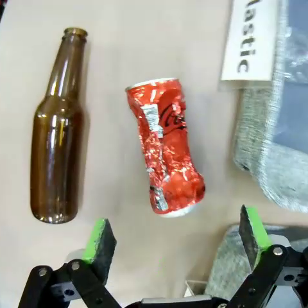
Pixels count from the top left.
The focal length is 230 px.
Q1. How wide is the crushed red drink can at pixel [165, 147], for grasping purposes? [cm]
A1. 4.4

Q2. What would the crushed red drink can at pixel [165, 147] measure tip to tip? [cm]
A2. 12.1

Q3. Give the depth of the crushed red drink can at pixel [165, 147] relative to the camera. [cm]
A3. 20.5

